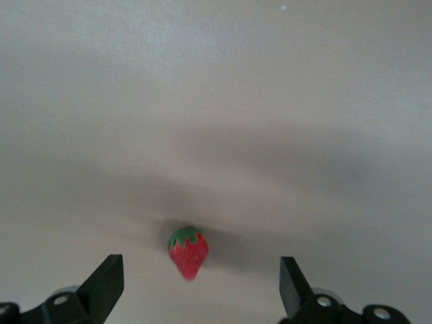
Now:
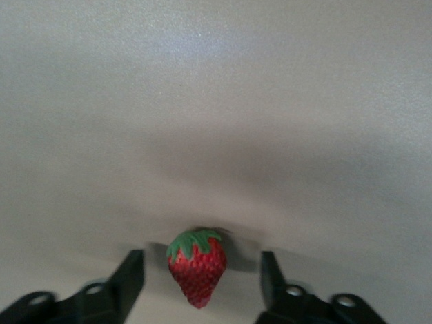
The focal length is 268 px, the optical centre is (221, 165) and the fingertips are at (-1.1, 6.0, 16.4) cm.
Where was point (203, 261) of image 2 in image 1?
[192, 250]
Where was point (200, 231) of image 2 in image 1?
[190, 229]
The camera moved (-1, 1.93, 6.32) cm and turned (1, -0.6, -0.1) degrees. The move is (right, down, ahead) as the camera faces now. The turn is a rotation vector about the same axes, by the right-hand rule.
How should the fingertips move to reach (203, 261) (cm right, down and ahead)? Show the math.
In image 1: (192, 250)
Lens distortion: small
Without the rotation = (192, 250) rotated by (-1, 0.6, 0.1) degrees = (195, 255)
Disparity in x = 195 - 203 = -8 px, too small to triangulate
Depth by eye: about 13.3 cm
Right of the camera = (x - centre x) * depth / focal length = (203 - 221) * 13.3 / 268 = -0.9 cm
Down from the camera = (y - centre y) * depth / focal length = (261 - 165) * 13.3 / 268 = 4.8 cm
Offset = (right, down, depth) - fingertips = (-0.9, 4.8, 13.3) - (-1.1, 6.0, 16.4) = (0.2, -1.2, -3.1) cm
Between the fingers? maybe
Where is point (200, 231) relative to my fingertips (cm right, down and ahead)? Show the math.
In image 1: (190, 229)
Lens distortion: small
Without the rotation = (190, 229) rotated by (-1, 0.6, 0.1) degrees = (193, 234)
Disparity in x = 193 - 200 = -7 px, too small to triangulate
Depth by eye: about 14.4 cm
Right of the camera = (x - centre x) * depth / focal length = (200 - 221) * 14.4 / 268 = -1.1 cm
Down from the camera = (y - centre y) * depth / focal length = (231 - 165) * 14.4 / 268 = 3.5 cm
Offset = (right, down, depth) - fingertips = (-1.1, 3.5, 14.4) - (-1.1, 6.0, 16.4) = (0.0, -2.5, -2.0) cm
Between the fingers? no
